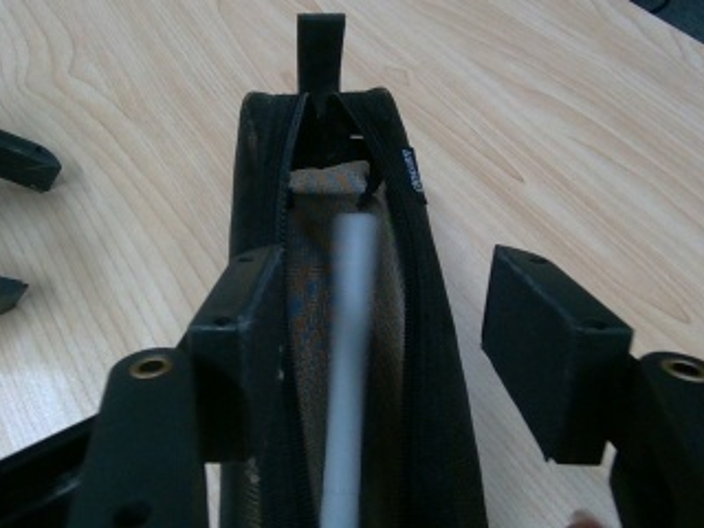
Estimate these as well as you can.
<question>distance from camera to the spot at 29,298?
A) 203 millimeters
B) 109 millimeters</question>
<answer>A)</answer>
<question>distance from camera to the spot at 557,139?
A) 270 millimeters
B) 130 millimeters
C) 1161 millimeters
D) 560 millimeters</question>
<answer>A)</answer>
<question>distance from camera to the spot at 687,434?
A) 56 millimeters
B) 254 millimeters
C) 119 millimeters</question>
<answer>A)</answer>
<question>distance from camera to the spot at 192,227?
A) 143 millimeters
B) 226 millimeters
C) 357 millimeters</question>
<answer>B)</answer>
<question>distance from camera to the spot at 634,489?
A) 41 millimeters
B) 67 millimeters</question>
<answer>B)</answer>
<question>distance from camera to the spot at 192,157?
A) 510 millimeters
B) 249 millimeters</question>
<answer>B)</answer>
